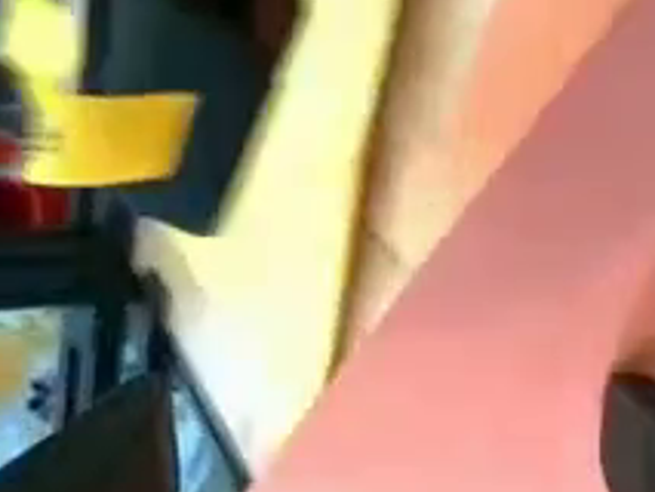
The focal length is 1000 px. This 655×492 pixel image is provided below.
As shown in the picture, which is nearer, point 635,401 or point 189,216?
point 635,401

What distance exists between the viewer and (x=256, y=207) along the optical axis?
1.230 feet

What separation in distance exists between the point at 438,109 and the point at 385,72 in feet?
0.09

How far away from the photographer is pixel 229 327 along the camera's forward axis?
0.42m

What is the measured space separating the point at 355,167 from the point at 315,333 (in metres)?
0.06

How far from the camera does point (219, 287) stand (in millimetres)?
415

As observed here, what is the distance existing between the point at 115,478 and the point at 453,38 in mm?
211

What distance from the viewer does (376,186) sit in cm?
30.5

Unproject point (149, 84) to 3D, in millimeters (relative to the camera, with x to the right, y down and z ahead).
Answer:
(-30, -27, 170)

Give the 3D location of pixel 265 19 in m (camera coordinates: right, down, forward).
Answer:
(-0.010, -0.038, 0.169)

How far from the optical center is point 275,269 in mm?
363

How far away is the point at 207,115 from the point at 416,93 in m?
0.12

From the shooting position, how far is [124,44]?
171mm

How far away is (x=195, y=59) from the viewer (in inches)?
6.56

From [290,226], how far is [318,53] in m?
0.06

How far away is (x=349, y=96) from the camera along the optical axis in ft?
1.00

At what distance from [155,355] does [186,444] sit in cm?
5.4

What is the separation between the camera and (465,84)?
0.26 m

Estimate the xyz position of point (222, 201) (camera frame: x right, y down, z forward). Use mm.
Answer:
(-19, -8, 177)
